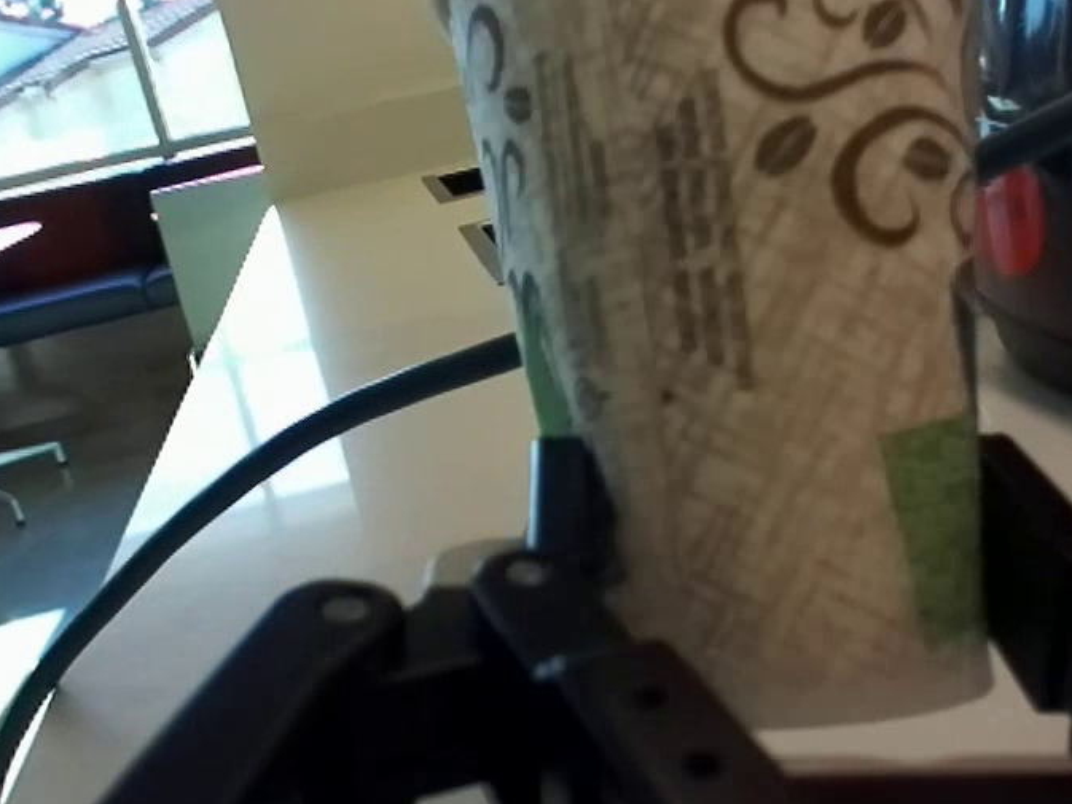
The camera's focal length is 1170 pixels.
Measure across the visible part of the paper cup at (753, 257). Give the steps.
Real size: about 5.9 cm
Opposite edges: (503, 260), (961, 256)
Size in the image = sqrt((961 - 503)^2 + (260 - 256)^2) = 458 px
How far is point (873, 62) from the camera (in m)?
0.138
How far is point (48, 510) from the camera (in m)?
2.755
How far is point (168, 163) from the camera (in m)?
3.954
